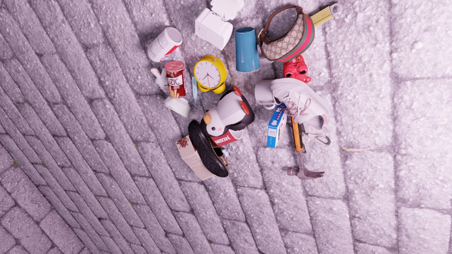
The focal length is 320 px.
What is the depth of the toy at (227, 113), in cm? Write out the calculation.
Opposite edges: (206, 134), (246, 99)
Physical size ≈ 18.5 cm
Size in pixels = √((246 − 206)² + (134 − 99)²) = 53 px
Distance from the camera = focal length × physical size / size in pixels = 320 × 18.5 / 53 = 111.7 cm
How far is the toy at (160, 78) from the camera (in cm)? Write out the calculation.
Opposite edges: (155, 67), (166, 93)
Physical size ≈ 11.1 cm
Size in pixels = √((166 − 155)² + (93 − 67)²) = 28 px
Distance from the camera = focal length × physical size / size in pixels = 320 × 11.1 / 28 = 126.9 cm
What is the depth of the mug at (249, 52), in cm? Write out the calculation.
Opposite edges: (246, 27), (248, 72)
Physical size ≈ 13.9 cm
Size in pixels = √((248 − 246)² + (72 − 27)²) = 45 px
Distance from the camera = focal length × physical size / size in pixels = 320 × 13.9 / 45 = 98.8 cm
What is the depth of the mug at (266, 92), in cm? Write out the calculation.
Opposite edges: (261, 80), (271, 109)
Physical size ≈ 9.8 cm
Size in pixels = √((271 − 261)² + (109 − 80)²) = 31 px
Distance from the camera = focal length × physical size / size in pixels = 320 × 9.8 / 31 = 101.2 cm
